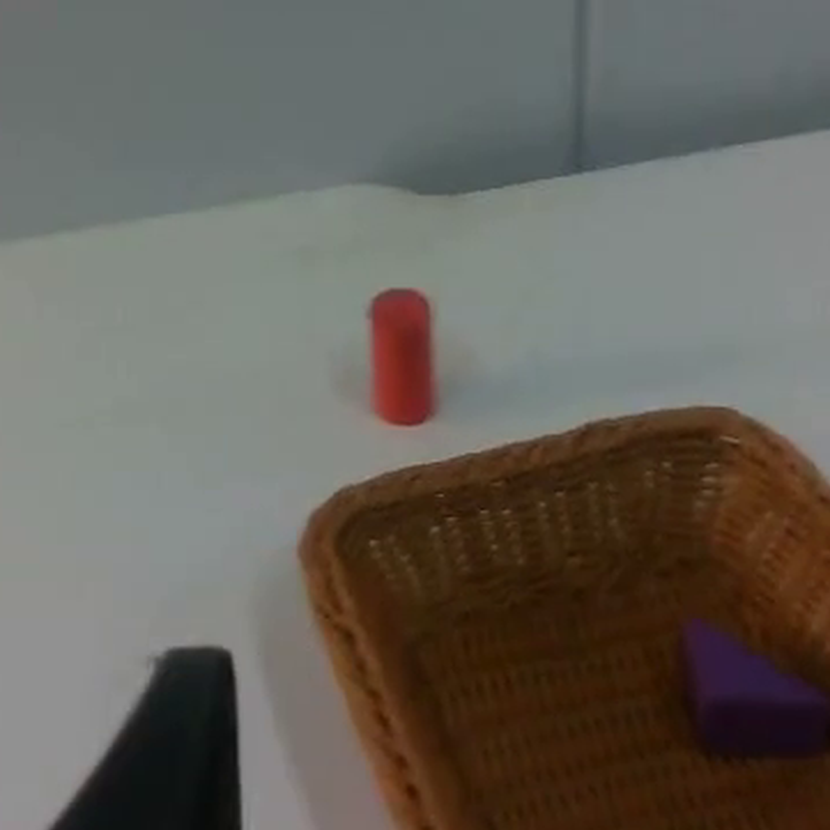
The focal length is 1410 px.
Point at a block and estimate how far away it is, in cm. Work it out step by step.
Pixel: (755, 695)
Edge pixels: (690, 688), (817, 688)
Size in pixels = 817 - 690 = 127 px
True size ≈ 4.2 cm
Depth = focal length * true size / size in pixels = 1410 * 4.2 / 127 = 46.6 cm
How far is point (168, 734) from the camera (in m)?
0.13
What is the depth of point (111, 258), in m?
0.81
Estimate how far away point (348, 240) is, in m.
0.80
